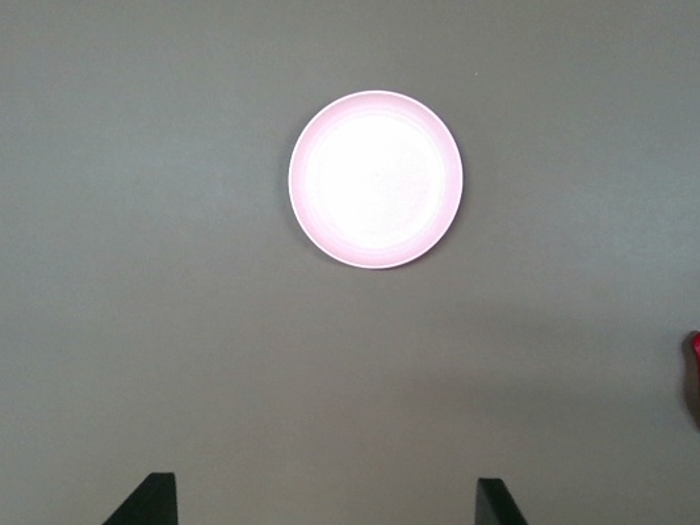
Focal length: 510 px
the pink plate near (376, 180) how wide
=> 19.9 cm
